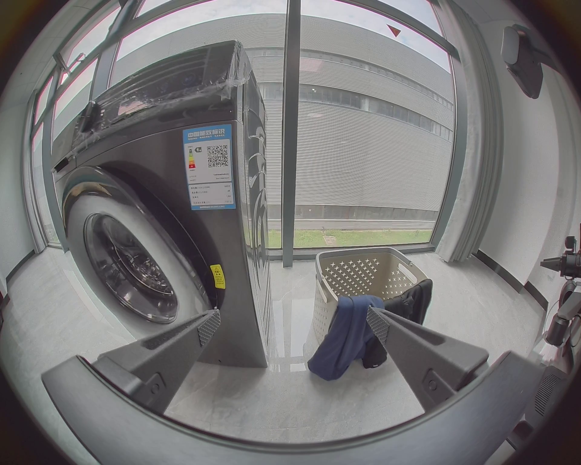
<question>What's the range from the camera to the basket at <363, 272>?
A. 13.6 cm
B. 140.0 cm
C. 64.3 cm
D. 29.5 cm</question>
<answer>C</answer>
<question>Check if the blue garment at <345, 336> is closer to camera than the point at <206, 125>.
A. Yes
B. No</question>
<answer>B</answer>
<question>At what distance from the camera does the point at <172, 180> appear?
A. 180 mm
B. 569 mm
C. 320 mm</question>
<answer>A</answer>
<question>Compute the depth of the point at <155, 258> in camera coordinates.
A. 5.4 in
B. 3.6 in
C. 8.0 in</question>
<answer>C</answer>
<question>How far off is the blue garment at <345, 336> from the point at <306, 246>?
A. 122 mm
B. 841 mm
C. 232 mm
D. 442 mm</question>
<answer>B</answer>
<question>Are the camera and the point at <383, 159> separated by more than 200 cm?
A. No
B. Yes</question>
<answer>A</answer>
